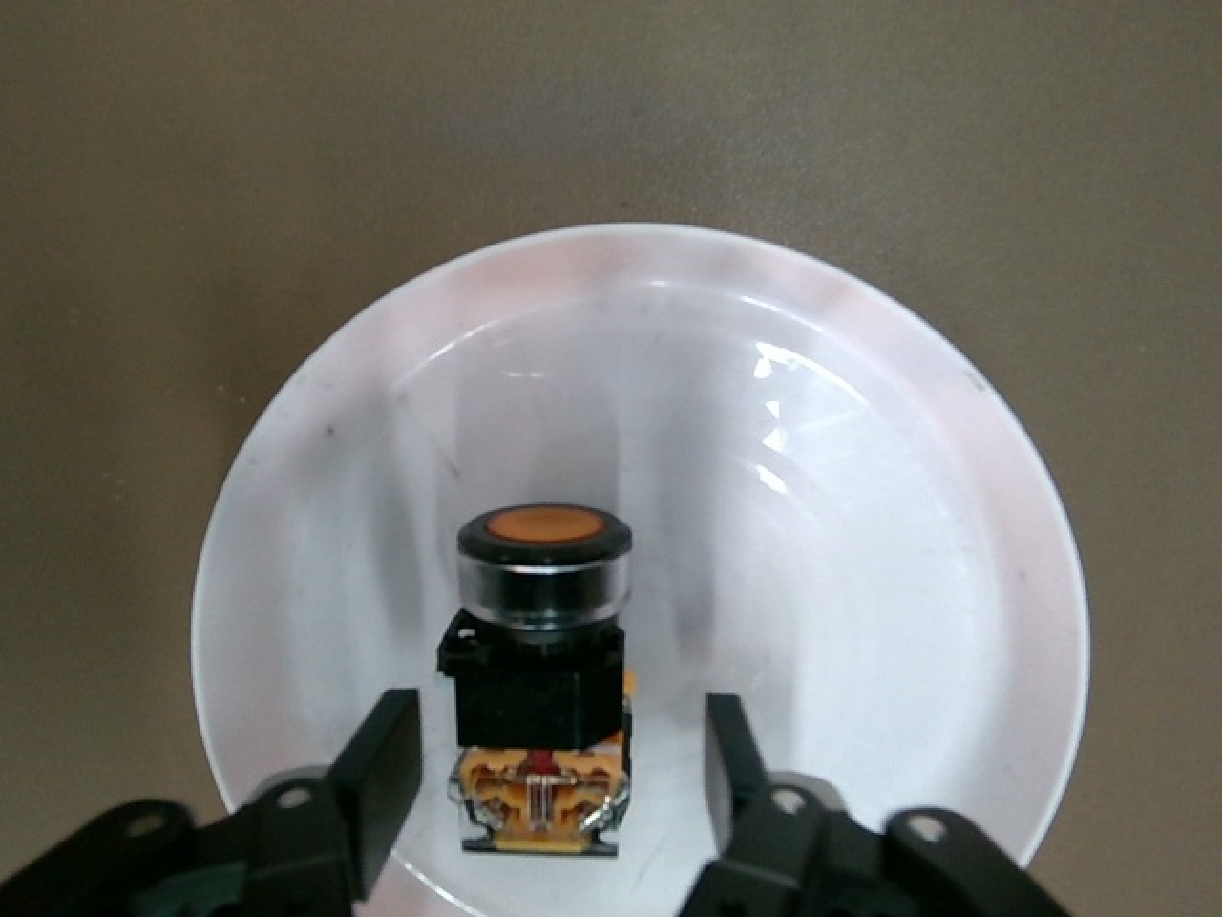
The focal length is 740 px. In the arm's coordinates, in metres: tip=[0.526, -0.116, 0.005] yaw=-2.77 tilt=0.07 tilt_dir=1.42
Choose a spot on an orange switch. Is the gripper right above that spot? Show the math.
Orange switch: pixel (541, 658)
Going straight down, the gripper lands at: (566, 730)
Error right in the picture ≈ -0.002 m
Error up in the picture ≈ 0.024 m
Picture right, in the arm's axes = (cos(yaw), sin(yaw)) = (cos(-2.77), sin(-2.77)) = (-0.932, -0.363)
Picture up, in the arm's axes = (-sin(yaw), cos(yaw)) = (0.363, -0.932)
Move = error right · picture right + error up · picture up = -0.002 · (-0.932, -0.363) + 0.024 · (0.363, -0.932) = (0.011, -0.022) m
Goal = tip + move = (0.526, -0.116) + (0.011, -0.022) = (0.537, -0.138) m
Distance to move = √(0.011² + (-0.022)²) = 0.025 m
Lined up (within 0.02 m)? 0.025 ≥ 0.02, so no
